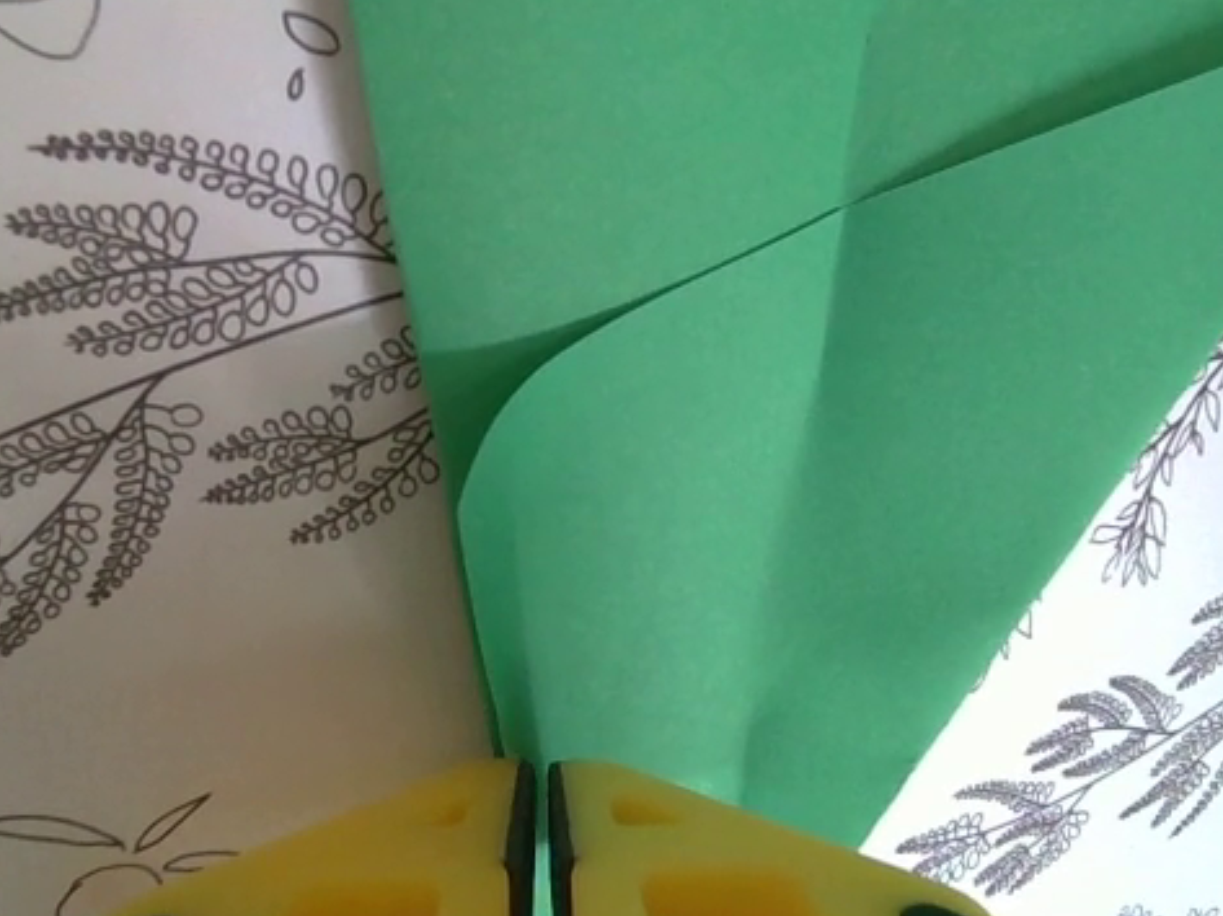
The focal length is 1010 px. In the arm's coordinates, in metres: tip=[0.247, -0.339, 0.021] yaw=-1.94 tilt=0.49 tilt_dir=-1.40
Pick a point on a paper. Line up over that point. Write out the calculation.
Paper: pixel (40, 262)
Spot straight below the gripper: (516, 771)
Gap right in the image ≈ -0.037 m
Gap up in the image ≈ 0.051 m
Image right, in the arm's axes = (cos(yaw), sin(yaw)) = (cos(-1.94), sin(-1.94)) = (-0.361, -0.933)
Image up, in the arm's axes = (-sin(yaw), cos(yaw)) = (0.933, -0.361)
Move = gap right × image right + gap up × image up = -0.037 × (-0.361, -0.933) + 0.051 × (0.933, -0.361) = (0.061, 0.016) m
Target = tip + move = (0.247, -0.339) + (0.061, 0.016) = (0.308, -0.323) m
Length of the move = √(0.061² + 0.016²) = 0.063 m
Lined up already (within 0.02 m)? 0.063 ≥ 0.02, so no
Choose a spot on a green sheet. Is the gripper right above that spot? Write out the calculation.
Green sheet: pixel (844, 159)
Spot straight below the gripper: (516, 771)
Gap right in the image ≈ 0.032 m
Gap up in the image ≈ 0.059 m
Image right, in the arm's axes = (cos(yaw), sin(yaw)) = (cos(-1.94), sin(-1.94)) = (-0.361, -0.933)
Image up, in the arm's axes = (-sin(yaw), cos(yaw)) = (0.933, -0.361)
Move = gap right × image right + gap up × image up = 0.032 × (-0.361, -0.933) + 0.059 × (0.933, -0.361) = (0.043, -0.051) m
Target = tip + move = (0.247, -0.339) + (0.043, -0.051) = (0.290, -0.390) m
Length of the move = √(0.043² + (-0.051)²) = 0.067 m
Lined up (within 0.02 m)? 0.067 ≥ 0.02, so no
